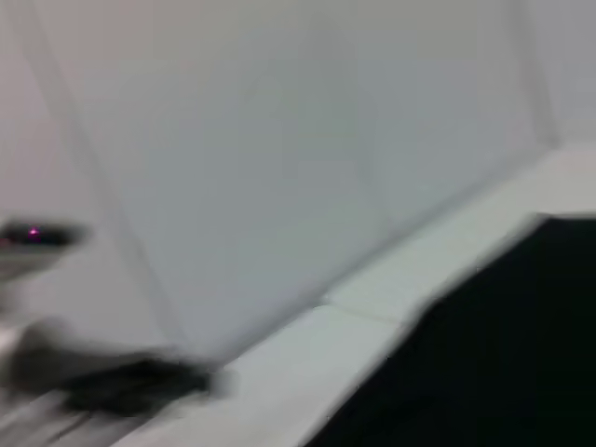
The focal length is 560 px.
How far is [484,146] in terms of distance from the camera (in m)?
1.027

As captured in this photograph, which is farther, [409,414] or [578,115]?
[578,115]

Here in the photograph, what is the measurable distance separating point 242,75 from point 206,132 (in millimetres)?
98

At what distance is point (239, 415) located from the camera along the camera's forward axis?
67.3 cm

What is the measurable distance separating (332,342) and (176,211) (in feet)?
0.924

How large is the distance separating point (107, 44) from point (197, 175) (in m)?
0.202

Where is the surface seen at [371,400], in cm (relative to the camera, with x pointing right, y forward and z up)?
(6.8, 56.9, -17.7)

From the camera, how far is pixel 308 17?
2.758 feet

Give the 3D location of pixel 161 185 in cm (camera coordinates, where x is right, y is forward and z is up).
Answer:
(-19.5, 77.7, 5.4)

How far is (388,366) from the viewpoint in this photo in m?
0.614

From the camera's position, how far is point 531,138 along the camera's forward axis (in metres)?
1.069

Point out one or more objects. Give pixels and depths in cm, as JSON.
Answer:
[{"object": "shirt", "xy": [502, 353], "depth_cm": 55.7}]

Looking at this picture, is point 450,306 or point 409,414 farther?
point 450,306

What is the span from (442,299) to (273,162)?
0.321m

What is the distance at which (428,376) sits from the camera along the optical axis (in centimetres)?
56.9

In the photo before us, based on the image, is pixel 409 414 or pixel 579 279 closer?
pixel 409 414

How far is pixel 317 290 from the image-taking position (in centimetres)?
91.5

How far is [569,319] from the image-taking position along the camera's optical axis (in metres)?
0.564
